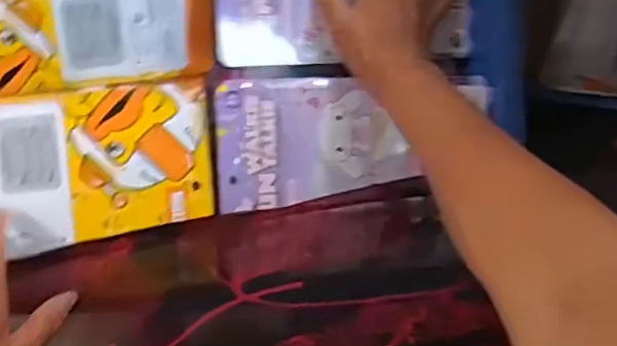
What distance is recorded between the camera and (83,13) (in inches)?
18.36

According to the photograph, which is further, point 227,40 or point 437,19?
point 437,19

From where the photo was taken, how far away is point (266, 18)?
1.618ft

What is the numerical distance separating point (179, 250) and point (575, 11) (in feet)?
1.81

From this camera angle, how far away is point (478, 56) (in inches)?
23.04

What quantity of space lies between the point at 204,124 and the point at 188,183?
2.02 inches

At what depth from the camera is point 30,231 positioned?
0.46 m

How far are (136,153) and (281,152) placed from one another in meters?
0.12

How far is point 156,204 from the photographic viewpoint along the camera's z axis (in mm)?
473

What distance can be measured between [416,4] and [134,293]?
1.097 feet

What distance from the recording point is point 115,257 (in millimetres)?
452

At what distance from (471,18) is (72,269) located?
0.43 meters

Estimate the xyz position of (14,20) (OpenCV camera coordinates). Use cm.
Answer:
(-24.1, -12.5, 44.8)

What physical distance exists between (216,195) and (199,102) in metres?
0.08

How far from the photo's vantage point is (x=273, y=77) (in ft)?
1.65

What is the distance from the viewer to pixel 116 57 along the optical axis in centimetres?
48.8

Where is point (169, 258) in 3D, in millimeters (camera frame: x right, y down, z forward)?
(-114, 69, 469)

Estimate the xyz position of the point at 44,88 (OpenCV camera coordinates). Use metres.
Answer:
(-0.228, -0.073, 0.477)

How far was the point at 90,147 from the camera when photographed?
0.46 meters
